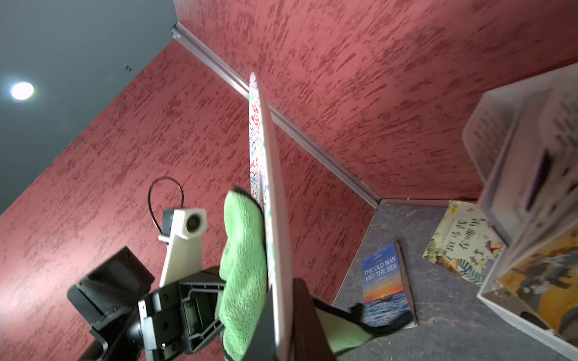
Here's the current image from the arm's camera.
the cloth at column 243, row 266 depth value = 16.7 cm
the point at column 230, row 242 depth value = 18.1 cm
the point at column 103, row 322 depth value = 23.8 cm
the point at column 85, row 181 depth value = 58.1 cm
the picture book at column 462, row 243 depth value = 48.2 cm
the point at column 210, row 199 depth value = 68.1 cm
